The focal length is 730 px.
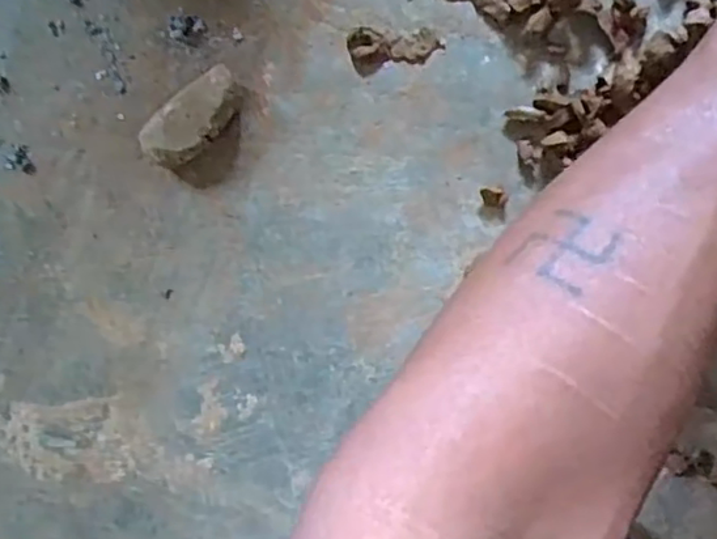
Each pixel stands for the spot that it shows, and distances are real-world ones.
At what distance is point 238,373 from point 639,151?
9.81 inches

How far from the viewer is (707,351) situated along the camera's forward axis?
0.216 meters

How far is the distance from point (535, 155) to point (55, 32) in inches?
10.50

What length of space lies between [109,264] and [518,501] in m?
0.295

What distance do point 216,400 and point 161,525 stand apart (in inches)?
3.06

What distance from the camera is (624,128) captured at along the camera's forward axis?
248 mm

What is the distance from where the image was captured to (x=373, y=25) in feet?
1.283

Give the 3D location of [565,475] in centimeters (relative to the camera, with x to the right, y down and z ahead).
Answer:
(5.3, 5.2, 18.7)

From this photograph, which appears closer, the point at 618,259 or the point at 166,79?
the point at 618,259

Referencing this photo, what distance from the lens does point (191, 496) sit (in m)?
0.409

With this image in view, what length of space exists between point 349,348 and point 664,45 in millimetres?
222

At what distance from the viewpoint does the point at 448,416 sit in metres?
0.182

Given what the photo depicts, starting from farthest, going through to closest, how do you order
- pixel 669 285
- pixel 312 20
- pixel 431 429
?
pixel 312 20
pixel 669 285
pixel 431 429

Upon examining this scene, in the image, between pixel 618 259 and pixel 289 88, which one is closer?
pixel 618 259

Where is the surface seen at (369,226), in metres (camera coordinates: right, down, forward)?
(0.006, -0.023, 0.396)

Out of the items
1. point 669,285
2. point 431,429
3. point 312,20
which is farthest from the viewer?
point 312,20

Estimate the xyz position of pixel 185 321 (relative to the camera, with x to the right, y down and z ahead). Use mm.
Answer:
(-96, 29, 407)

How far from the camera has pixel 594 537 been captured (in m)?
0.192

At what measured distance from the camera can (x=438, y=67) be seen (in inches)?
15.41

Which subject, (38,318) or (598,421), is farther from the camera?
(38,318)

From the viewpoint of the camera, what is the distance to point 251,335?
0.403 meters

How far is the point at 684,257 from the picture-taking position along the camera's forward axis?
8.23 inches

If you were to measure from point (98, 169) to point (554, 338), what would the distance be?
0.294 m
